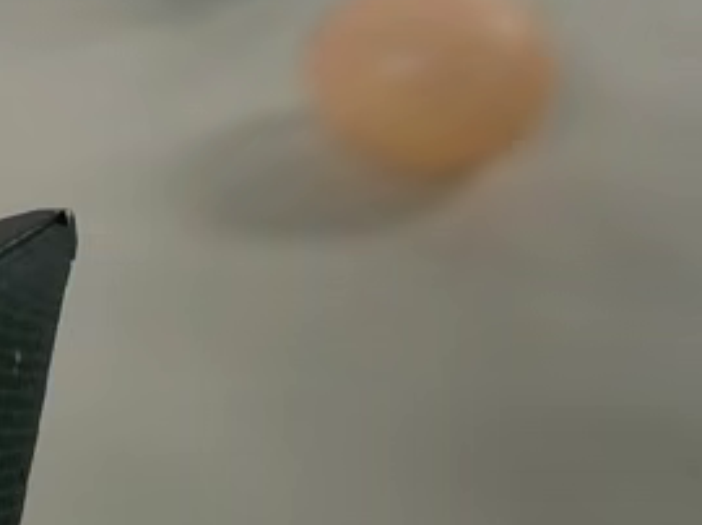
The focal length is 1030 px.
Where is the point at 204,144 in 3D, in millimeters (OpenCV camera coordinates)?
(-29, -23, 198)

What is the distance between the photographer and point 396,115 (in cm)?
19.4

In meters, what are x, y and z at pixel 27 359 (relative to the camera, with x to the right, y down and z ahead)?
(-0.028, 0.008, 0.088)

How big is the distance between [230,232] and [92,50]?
6.9cm

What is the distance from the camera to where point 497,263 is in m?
0.178

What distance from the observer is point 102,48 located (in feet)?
0.735

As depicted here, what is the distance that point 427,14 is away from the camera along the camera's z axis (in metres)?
0.192

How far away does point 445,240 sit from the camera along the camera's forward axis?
181 millimetres

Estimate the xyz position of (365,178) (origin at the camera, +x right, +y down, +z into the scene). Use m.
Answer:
(0.003, -0.016, 0.193)

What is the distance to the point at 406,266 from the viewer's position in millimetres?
177

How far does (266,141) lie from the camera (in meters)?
0.199

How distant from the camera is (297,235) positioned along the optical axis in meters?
0.181

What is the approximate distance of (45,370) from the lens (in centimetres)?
9.4
